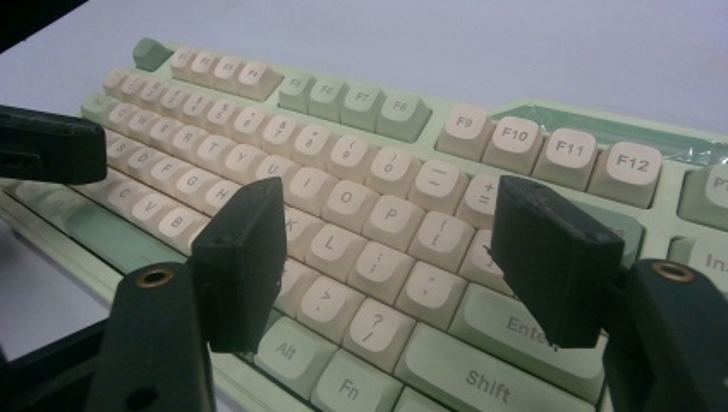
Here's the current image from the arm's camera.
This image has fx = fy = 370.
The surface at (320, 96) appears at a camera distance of 17.0 centimeters.
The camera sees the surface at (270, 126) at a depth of 16.8 centimeters.
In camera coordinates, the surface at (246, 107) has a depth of 18.3 centimeters.
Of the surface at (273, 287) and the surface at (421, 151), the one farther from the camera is the surface at (421, 151).
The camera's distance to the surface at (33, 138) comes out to 13.8 centimeters.
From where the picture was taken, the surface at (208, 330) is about 7.2 centimeters away.
